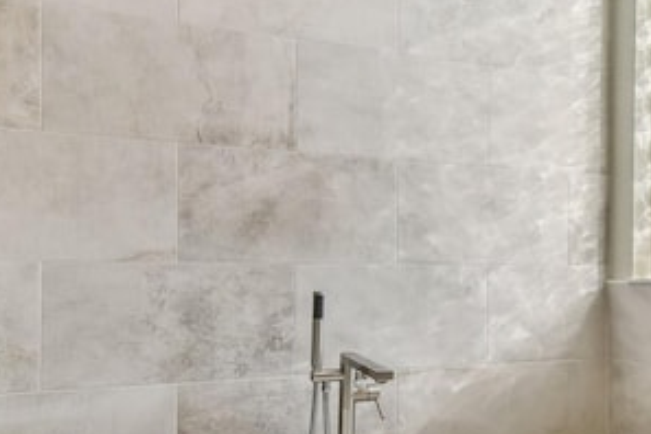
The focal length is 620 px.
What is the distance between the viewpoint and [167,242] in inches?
60.5

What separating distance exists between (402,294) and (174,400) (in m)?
0.66

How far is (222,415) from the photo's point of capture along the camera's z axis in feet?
5.06

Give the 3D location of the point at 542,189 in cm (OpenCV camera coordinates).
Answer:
(67, -8, 189)

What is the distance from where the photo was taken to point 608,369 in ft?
6.33

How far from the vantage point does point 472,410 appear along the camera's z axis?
1765 millimetres

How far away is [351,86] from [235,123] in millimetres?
339

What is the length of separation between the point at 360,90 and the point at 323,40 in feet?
0.54

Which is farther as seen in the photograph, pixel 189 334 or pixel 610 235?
pixel 610 235

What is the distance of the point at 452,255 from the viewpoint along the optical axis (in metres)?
1.78

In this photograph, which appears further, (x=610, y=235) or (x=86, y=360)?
(x=610, y=235)

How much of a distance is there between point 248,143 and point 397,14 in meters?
0.57

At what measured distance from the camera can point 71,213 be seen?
1.48 m

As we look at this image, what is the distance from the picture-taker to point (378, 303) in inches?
66.8

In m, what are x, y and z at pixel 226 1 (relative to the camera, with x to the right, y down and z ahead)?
(-0.24, -0.54, 1.64)

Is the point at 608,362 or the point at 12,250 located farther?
the point at 608,362

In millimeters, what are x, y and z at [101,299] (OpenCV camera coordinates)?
(-521, 197, 1481)

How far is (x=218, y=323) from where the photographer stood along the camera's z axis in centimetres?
156

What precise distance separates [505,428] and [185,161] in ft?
3.91

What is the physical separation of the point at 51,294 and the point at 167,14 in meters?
0.73

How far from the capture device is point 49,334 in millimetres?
1441
